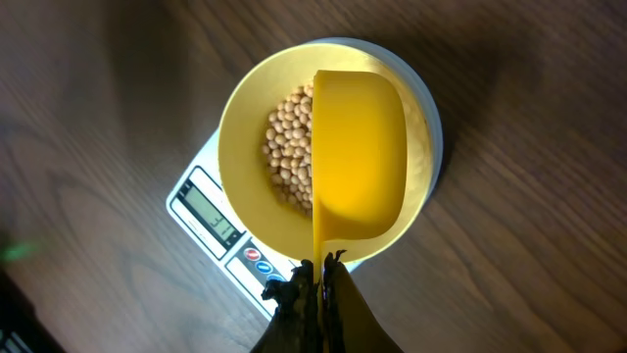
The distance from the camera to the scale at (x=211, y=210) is 26.7 cm.
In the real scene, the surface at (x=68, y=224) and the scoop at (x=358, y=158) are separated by 36.8 cm, point to point.
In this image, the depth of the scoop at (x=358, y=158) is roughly 9.9 cm.
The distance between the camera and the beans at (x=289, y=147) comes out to 20.6 cm.
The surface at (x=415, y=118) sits 15.8 cm from the camera.
